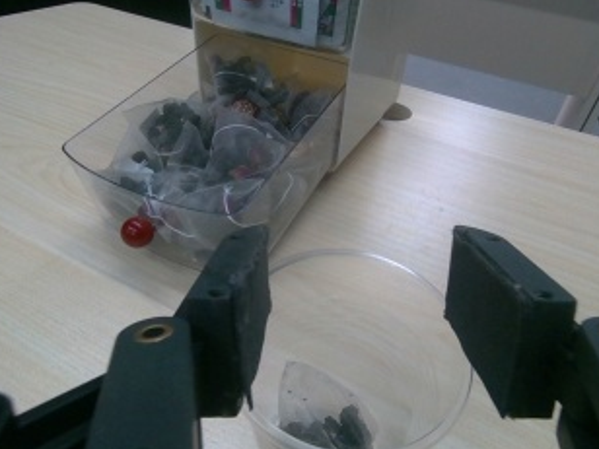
Query: Work out which of point (522, 333) and point (401, 152) is closer to the camera.
Result: point (522, 333)
Query: please estimate depth for point (494, 346)
[inches] Number only.
Result: 3.1
Query: Which of point (142, 306) or point (187, 133) is the shorter distance from the camera?
Result: point (142, 306)
Query: Point (520, 385) closer than 2 in to the lens?
Result: no
Query: How far is point (84, 177) from where the picture was taken in inches? Number only.
Result: 9.5
Query: Can you measure point (494, 346) to point (187, 133) in inches? Number only.
Result: 9.8
